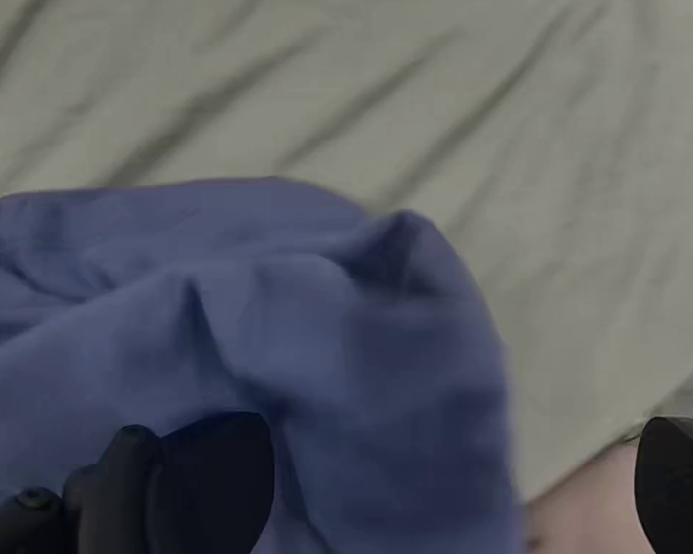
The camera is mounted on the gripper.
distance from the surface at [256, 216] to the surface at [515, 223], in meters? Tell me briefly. Straight line: 0.139 m.
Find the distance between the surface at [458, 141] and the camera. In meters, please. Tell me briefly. Looks like 0.206 m.
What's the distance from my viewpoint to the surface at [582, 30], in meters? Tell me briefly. Approximately 0.237 m.
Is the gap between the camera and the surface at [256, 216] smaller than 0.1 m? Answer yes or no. no
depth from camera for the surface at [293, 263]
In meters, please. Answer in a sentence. The camera is 0.145 m from the surface at [293, 263].
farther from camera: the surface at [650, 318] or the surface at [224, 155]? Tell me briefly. The surface at [650, 318].
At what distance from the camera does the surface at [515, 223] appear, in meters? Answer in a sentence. The surface at [515, 223] sits about 0.216 m away.
